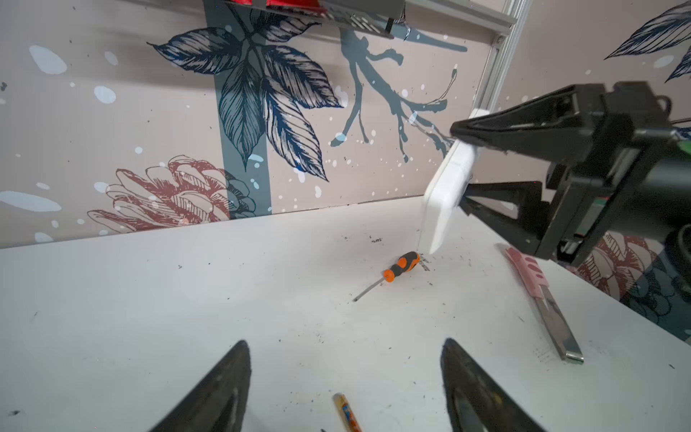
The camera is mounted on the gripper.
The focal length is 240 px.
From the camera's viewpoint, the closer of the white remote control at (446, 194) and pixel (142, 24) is the white remote control at (446, 194).
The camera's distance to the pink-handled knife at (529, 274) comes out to 42.2 cm.
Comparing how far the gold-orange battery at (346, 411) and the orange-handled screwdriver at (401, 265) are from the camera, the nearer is the gold-orange battery.
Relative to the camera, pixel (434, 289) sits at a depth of 39.7 cm.
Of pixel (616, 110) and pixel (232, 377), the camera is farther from pixel (616, 110).
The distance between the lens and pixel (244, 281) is 35.9 cm.
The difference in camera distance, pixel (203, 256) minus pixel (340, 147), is -18.5 cm.
